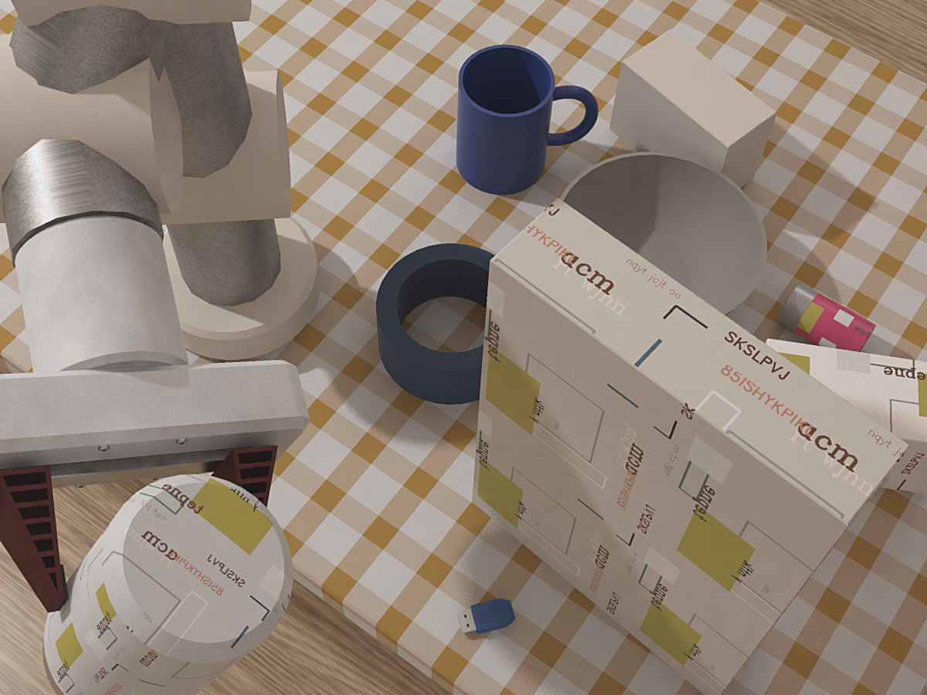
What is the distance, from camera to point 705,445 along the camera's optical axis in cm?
55.6

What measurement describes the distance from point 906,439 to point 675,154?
10.62 inches

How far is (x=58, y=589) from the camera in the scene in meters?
0.497

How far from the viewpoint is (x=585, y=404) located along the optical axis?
61.2 centimetres

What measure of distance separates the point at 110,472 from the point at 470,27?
0.628 m

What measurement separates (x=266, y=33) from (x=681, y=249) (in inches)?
15.55

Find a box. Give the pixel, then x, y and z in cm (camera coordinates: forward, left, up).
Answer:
(660, 447), at (58.8, -9.3, -4.8)

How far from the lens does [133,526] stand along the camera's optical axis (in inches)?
18.34

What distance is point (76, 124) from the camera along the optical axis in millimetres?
567

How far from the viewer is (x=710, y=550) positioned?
24.56 inches

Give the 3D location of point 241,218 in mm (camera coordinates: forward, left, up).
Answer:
(762, 137, 79)

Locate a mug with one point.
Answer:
[514,138]

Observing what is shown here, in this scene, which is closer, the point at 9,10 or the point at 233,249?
the point at 233,249

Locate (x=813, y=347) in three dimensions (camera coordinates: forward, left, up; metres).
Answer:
(0.810, -0.230, 0.000)

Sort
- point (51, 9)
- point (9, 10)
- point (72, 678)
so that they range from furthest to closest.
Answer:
point (9, 10)
point (51, 9)
point (72, 678)

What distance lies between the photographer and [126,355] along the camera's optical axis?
1.750 ft

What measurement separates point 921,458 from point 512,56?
40.7 cm

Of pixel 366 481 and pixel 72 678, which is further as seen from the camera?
pixel 366 481

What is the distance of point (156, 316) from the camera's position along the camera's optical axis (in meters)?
0.551
